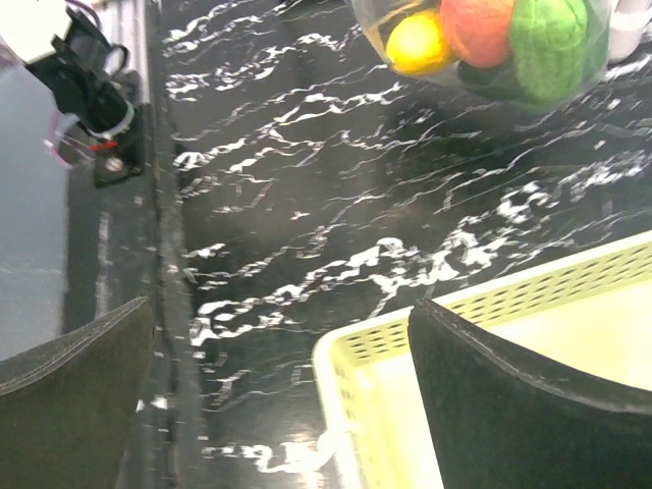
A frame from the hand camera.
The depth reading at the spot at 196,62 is 60.7 cm.
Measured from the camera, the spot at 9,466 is 6.6 cm away.
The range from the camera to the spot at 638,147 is 41.2 cm.
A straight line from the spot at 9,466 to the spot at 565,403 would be 8.8 cm long.
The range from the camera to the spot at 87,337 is 9.9 cm.
